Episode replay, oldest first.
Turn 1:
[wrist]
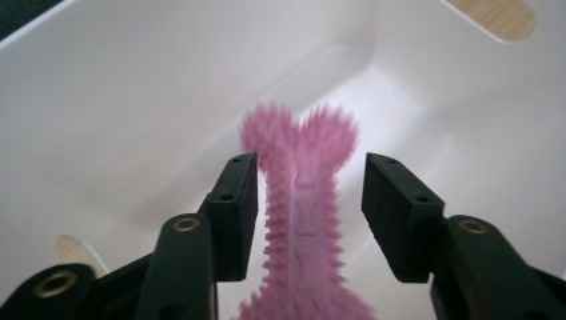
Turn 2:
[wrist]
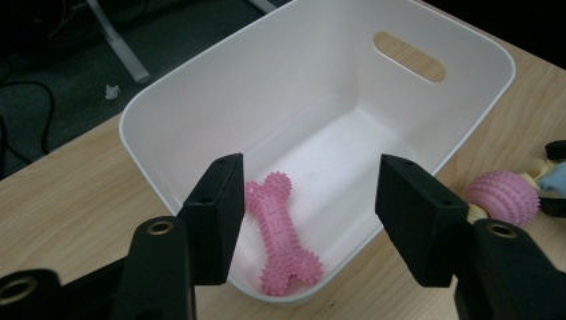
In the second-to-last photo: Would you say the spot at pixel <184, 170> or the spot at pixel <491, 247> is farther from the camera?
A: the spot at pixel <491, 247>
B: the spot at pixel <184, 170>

B: the spot at pixel <184, 170>

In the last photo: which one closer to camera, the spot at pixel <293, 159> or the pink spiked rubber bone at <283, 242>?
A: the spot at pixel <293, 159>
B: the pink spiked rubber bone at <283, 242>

B: the pink spiked rubber bone at <283, 242>

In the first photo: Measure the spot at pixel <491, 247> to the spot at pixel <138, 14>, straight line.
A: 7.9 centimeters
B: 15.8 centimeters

B: 15.8 centimeters

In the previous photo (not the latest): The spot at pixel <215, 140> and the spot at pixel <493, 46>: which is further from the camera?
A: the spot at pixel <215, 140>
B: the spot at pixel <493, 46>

A: the spot at pixel <215, 140>

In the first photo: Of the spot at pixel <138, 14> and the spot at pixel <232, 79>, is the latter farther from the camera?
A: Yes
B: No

A: Yes

